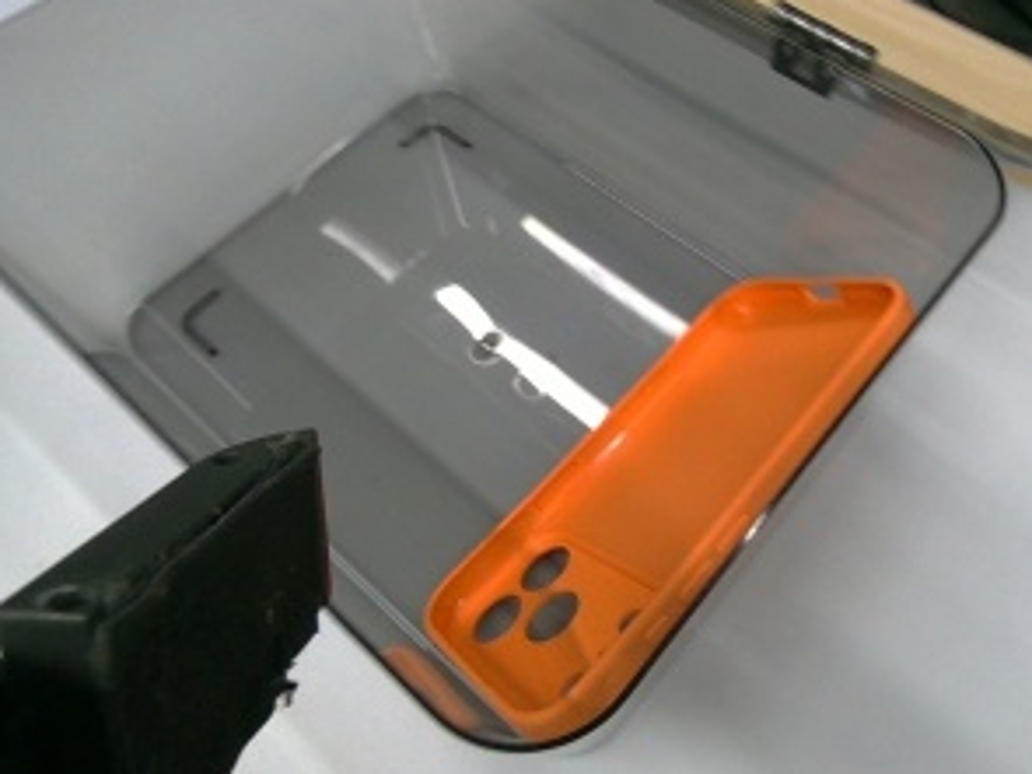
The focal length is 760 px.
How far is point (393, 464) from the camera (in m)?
0.248
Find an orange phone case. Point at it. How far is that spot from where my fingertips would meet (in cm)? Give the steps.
Where the fingertips would meet: at (672, 443), depth ≈ 11.2 cm
Orange phone case: at (694, 467), depth ≈ 22.8 cm
Ahead = object depth − fingertip depth = 22.8 − 11.2 = 11.6 cm
Right of the fingertips ≈ 1.6 cm
Down from the fingertips ≈ 1.4 cm
Total distance = √(ahead² + right² + down²) = √(11.6² + 1.6² + 1.4²) = 11.8 cm
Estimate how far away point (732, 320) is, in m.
0.258
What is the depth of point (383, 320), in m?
0.272
